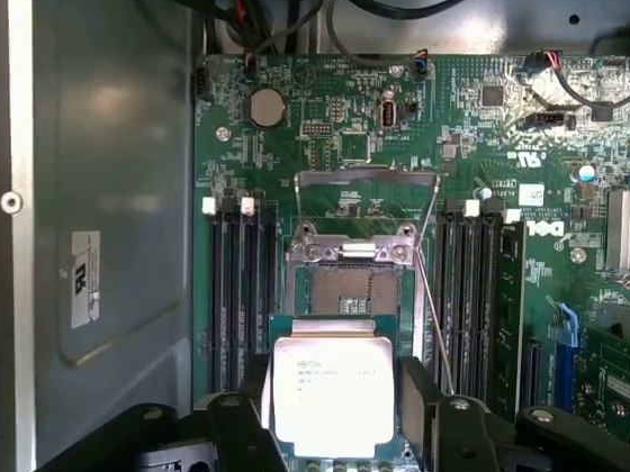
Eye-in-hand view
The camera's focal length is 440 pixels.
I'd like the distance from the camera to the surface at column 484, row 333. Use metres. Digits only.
0.245
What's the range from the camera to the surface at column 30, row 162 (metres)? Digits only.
0.097
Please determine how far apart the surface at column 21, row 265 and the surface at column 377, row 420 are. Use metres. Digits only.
0.107
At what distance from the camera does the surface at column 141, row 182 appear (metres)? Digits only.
0.186
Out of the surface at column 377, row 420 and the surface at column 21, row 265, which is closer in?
surface at column 21, row 265
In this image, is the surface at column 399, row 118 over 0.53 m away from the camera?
No.
